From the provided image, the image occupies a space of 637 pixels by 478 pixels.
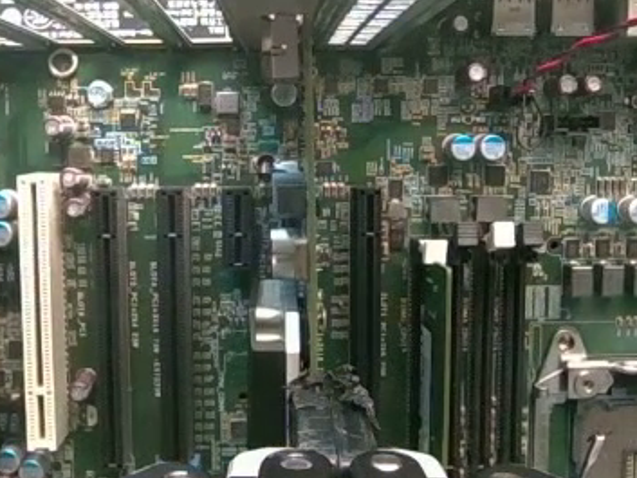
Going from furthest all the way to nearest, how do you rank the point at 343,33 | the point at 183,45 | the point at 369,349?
the point at 369,349
the point at 183,45
the point at 343,33

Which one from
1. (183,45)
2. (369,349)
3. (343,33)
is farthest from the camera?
(369,349)

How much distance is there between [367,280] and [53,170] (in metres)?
0.11

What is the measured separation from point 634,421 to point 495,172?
9.7 centimetres

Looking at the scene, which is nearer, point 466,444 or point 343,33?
point 343,33

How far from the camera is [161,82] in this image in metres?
0.22

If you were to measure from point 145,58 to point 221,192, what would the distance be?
0.159ft

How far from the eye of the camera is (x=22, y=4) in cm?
14.2

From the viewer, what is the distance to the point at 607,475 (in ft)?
0.81

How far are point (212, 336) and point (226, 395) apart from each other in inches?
0.81

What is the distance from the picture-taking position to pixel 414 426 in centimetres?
23.8

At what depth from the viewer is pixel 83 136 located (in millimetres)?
221

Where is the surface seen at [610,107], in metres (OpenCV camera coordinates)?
(0.095, -0.043, 0.231)

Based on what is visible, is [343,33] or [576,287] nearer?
[343,33]

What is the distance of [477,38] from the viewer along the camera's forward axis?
22.1 centimetres

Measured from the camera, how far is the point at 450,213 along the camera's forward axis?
229mm

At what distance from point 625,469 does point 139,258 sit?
0.581 feet

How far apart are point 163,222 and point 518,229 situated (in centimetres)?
10.9

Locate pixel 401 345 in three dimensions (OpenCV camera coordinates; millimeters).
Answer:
(27, 35, 237)

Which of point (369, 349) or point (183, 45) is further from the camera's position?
point (369, 349)

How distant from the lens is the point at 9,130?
219 mm

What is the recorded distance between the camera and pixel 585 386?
0.788 feet

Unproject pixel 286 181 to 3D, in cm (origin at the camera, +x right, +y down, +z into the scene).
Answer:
(-0.8, -1.5, 17.6)
